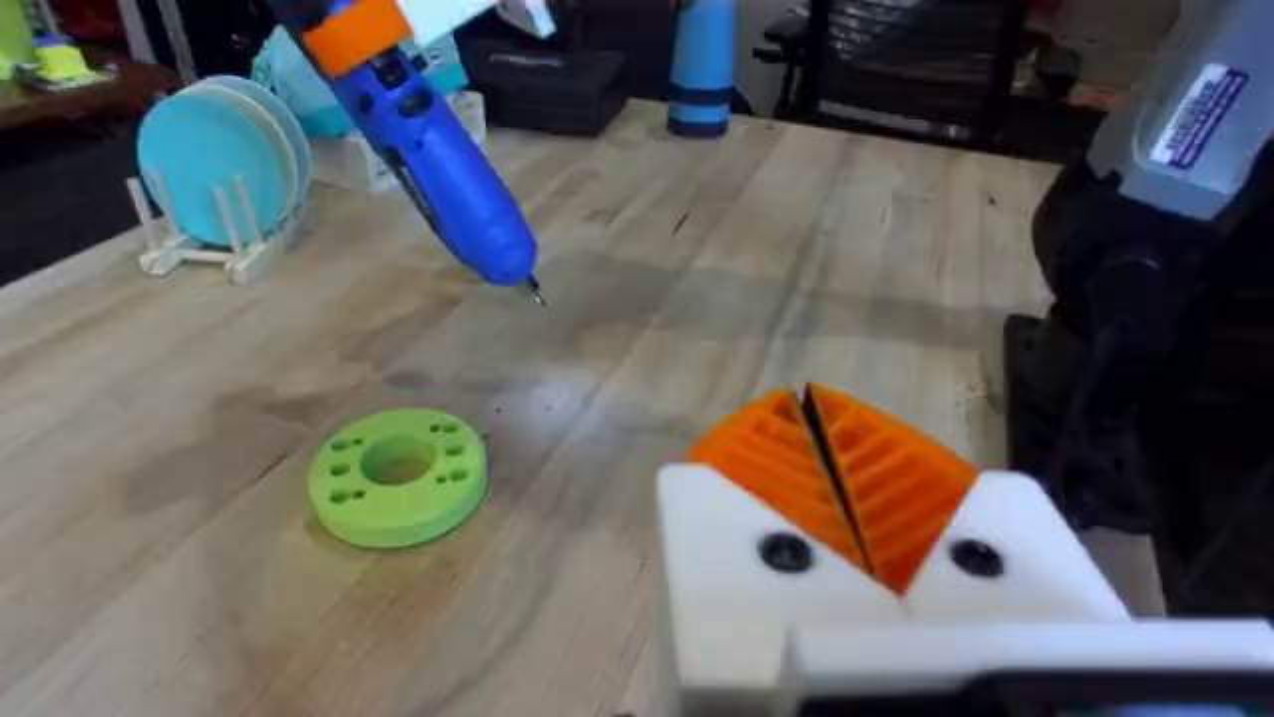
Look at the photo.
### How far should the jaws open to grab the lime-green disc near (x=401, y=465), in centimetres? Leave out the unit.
8.9

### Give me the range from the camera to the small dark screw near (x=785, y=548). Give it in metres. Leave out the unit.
0.119

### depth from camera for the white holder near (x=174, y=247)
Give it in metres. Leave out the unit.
0.575

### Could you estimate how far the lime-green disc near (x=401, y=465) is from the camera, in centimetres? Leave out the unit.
40.1

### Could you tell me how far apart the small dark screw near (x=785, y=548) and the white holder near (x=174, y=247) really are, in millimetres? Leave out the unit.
612

